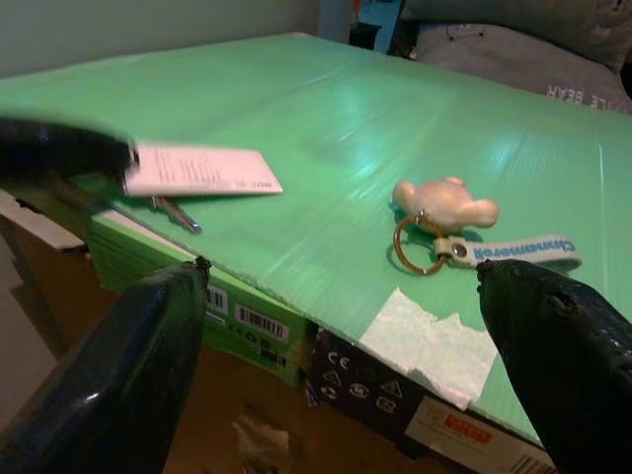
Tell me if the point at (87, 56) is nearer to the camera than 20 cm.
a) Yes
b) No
b) No
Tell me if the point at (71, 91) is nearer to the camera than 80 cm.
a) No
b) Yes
b) Yes
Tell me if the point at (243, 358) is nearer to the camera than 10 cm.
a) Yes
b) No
b) No
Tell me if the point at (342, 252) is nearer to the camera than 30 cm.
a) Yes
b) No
a) Yes
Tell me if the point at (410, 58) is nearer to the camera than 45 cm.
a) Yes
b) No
b) No
